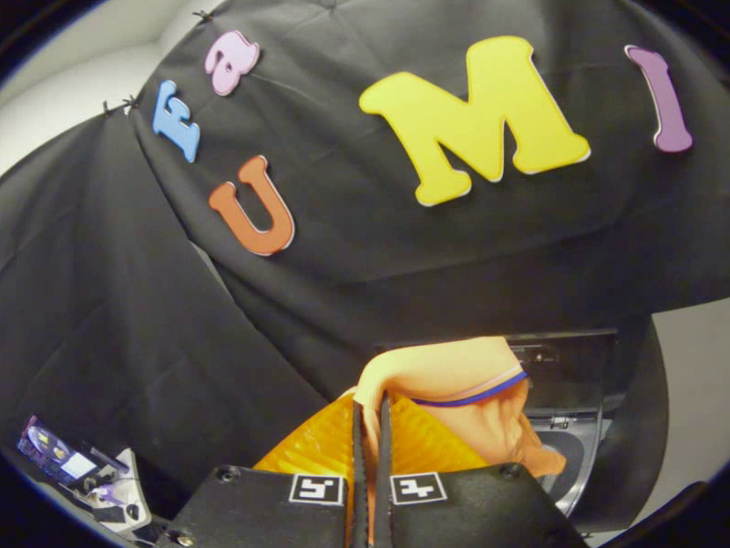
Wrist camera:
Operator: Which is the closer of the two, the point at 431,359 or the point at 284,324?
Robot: point at 431,359
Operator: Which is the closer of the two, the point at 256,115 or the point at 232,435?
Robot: point at 256,115
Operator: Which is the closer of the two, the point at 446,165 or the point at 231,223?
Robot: point at 446,165
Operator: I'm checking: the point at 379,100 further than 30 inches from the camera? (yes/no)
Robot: No.
